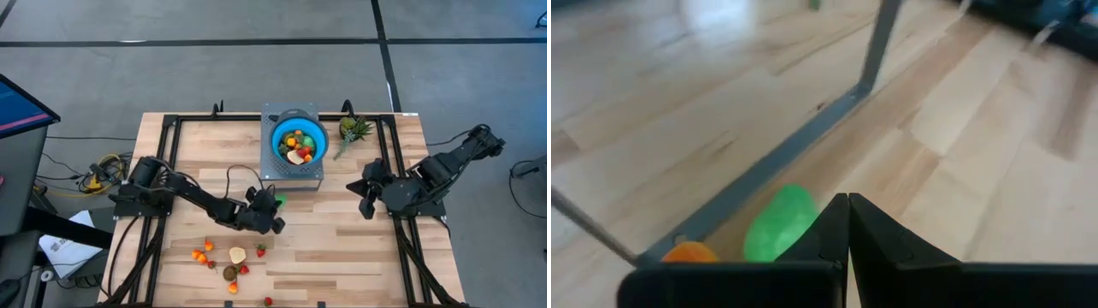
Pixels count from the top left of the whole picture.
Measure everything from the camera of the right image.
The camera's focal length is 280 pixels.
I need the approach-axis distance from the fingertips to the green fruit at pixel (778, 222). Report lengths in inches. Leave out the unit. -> 1.4
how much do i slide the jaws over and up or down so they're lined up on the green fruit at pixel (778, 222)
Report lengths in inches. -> 1.4 left, 1.2 down
